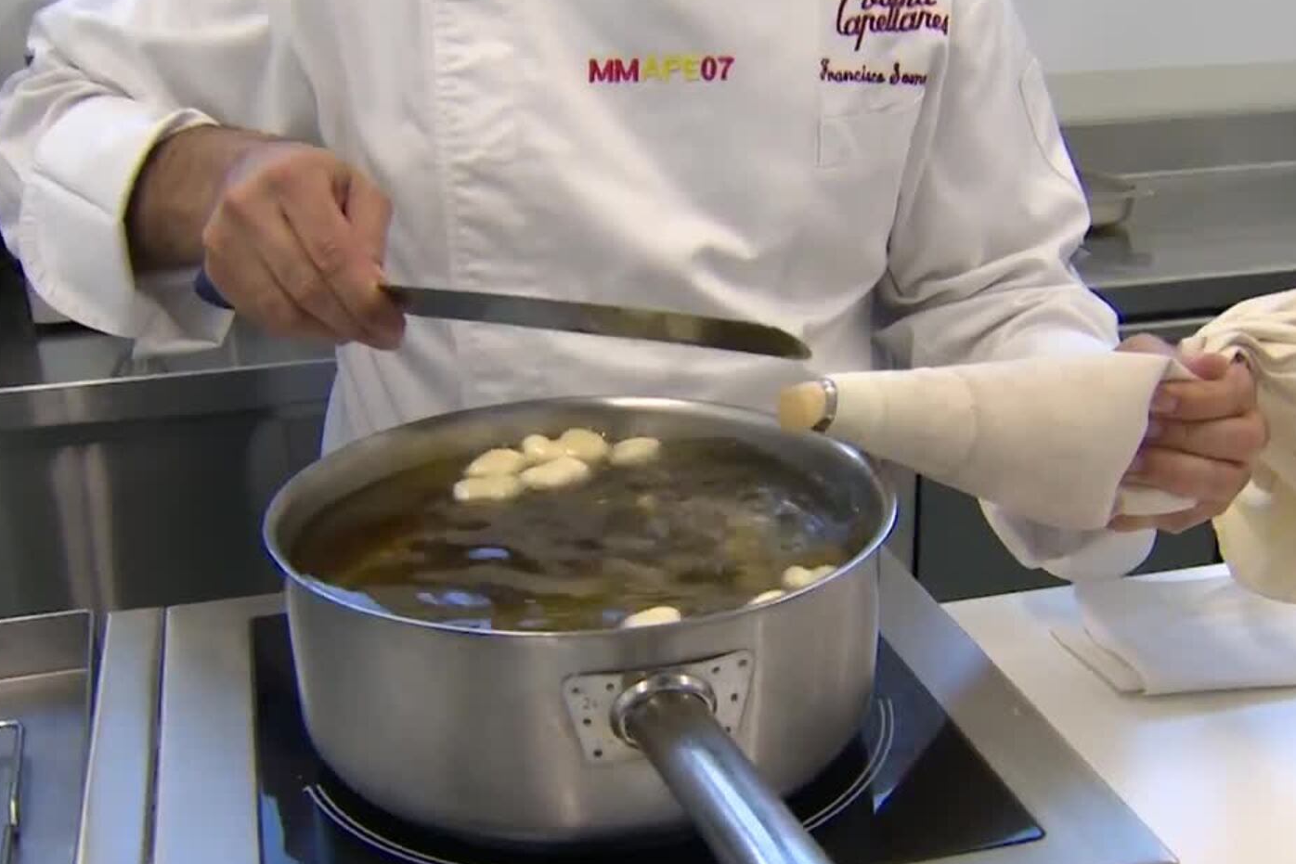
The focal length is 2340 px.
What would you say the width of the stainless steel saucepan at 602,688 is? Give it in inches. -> Looks like 9.2 inches.
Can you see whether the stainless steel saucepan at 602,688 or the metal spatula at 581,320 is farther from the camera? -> That's the metal spatula.
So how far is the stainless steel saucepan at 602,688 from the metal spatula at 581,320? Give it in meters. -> 0.272 meters
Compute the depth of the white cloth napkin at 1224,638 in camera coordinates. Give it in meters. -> It's about 1.287 meters away.
